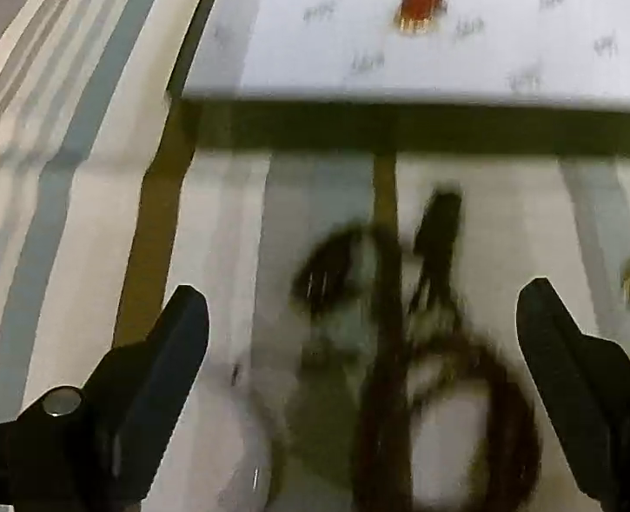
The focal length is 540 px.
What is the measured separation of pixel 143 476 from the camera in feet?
0.27

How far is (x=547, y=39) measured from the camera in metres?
0.23

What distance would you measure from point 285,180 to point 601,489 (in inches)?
6.24

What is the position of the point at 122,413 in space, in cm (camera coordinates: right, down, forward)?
(-3.1, 2.6, 7.9)

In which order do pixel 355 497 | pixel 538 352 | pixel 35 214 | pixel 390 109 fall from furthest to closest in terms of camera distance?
pixel 35 214 > pixel 390 109 > pixel 355 497 > pixel 538 352

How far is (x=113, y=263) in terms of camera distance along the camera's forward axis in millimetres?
190

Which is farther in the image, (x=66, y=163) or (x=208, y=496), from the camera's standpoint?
(x=66, y=163)

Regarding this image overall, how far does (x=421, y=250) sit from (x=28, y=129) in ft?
0.62

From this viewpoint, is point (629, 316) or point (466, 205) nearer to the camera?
point (629, 316)

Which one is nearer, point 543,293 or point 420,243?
point 543,293

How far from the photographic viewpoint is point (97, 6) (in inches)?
10.61

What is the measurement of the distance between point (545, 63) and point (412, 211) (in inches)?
4.24

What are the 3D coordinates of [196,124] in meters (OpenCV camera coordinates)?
(-0.045, -0.048, 0.194)

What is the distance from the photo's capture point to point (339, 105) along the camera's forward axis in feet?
0.58

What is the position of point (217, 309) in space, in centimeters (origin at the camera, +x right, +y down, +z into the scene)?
(-3.3, 1.9, 17.9)

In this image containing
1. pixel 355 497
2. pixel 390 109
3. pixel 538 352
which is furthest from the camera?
pixel 390 109

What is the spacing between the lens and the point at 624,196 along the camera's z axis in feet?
0.61

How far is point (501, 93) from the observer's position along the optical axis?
21.5cm

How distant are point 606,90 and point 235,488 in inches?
8.84

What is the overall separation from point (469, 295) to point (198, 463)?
0.340 feet

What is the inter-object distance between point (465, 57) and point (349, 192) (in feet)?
0.30

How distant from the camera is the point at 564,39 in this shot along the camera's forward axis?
0.754ft

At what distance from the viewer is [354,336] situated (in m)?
0.17
